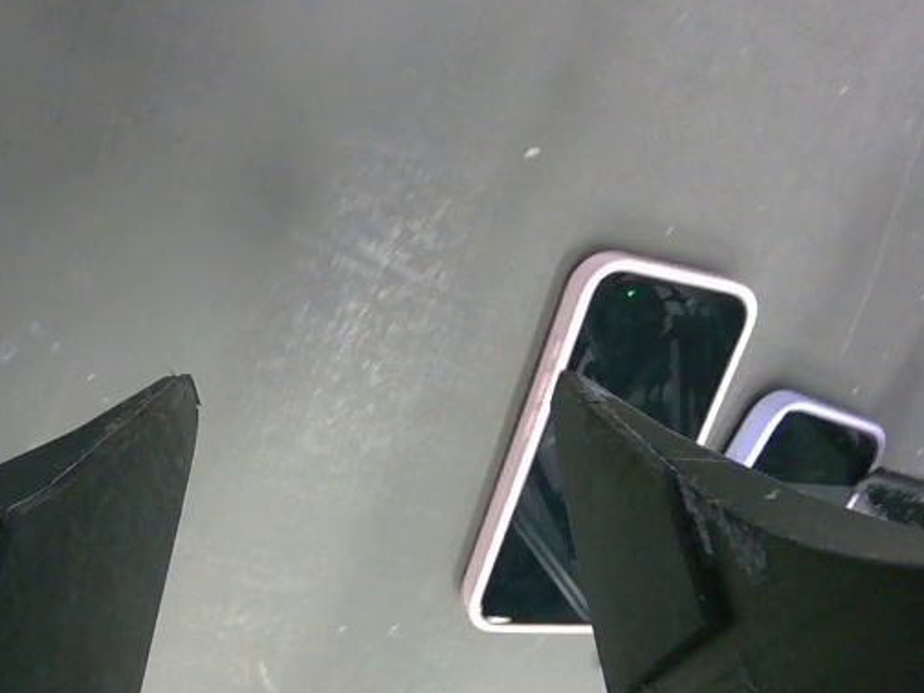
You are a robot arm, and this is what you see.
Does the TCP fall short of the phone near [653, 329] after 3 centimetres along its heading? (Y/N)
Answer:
Y
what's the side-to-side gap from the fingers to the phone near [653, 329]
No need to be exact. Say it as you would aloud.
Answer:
right by ten centimetres
